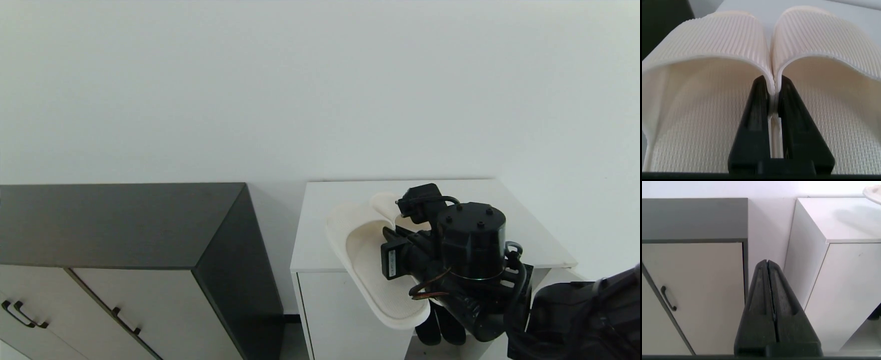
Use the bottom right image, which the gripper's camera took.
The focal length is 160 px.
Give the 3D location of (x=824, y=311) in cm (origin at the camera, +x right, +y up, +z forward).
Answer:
(18.5, -12.2, 49.4)

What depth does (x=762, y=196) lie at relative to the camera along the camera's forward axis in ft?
1.676

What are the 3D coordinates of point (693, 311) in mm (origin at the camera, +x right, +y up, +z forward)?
(-192, -115, 450)

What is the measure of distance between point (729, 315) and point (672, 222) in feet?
0.928

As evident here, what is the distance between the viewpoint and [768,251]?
0.651 m

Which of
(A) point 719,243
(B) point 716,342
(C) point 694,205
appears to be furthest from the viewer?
(B) point 716,342

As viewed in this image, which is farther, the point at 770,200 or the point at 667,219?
the point at 770,200

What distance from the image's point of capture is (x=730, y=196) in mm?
496

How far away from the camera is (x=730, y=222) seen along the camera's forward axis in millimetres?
353

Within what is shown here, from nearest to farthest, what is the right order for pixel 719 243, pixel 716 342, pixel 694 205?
1. pixel 719 243
2. pixel 694 205
3. pixel 716 342

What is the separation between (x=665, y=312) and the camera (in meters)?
0.452

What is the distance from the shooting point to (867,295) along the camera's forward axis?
455mm

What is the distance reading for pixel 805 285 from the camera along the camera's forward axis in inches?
17.86

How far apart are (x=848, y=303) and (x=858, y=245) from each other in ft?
0.672

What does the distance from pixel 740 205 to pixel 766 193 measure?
4.45 inches

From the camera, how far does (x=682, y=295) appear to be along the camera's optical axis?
1.329 feet

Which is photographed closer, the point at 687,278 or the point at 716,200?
the point at 687,278

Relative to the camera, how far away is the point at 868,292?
448 mm

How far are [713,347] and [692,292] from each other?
0.329 metres

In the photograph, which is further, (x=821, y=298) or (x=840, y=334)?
(x=840, y=334)

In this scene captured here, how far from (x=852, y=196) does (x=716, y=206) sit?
421 millimetres

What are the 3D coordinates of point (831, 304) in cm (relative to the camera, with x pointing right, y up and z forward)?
(19.8, -9.7, 47.2)

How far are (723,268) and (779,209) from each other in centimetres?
30.7
